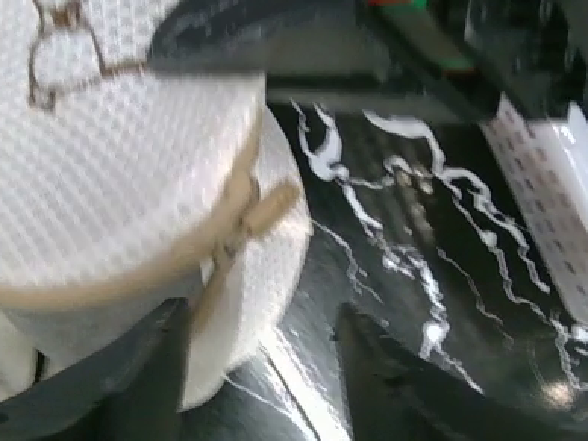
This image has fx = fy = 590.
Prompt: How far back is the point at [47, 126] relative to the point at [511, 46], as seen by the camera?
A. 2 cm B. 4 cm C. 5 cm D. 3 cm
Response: C. 5 cm

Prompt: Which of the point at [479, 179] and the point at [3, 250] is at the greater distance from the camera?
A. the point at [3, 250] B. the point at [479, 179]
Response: B. the point at [479, 179]

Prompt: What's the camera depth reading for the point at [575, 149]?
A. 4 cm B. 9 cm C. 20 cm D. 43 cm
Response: C. 20 cm

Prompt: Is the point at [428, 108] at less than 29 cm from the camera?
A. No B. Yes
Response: B. Yes

